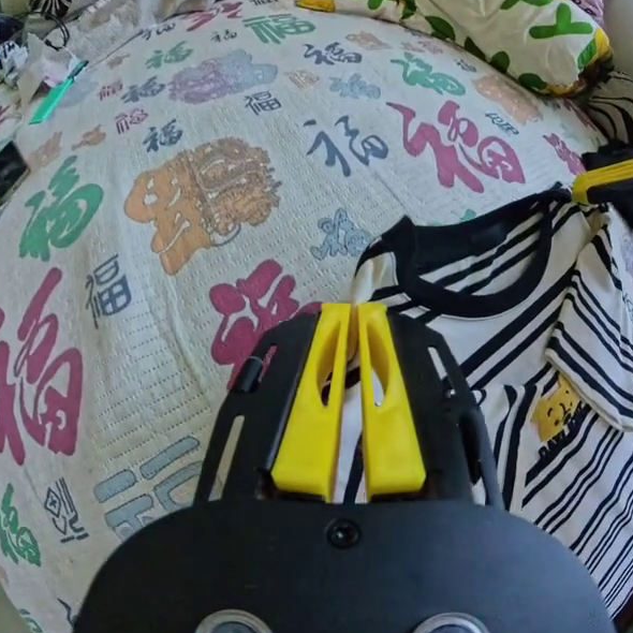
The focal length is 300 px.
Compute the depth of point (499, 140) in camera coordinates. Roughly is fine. 36 centimetres.
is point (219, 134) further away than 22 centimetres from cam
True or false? True.
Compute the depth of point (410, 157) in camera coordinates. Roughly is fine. 33 centimetres.
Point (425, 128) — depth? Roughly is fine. 35 centimetres.
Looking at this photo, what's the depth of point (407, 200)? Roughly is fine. 31 centimetres.
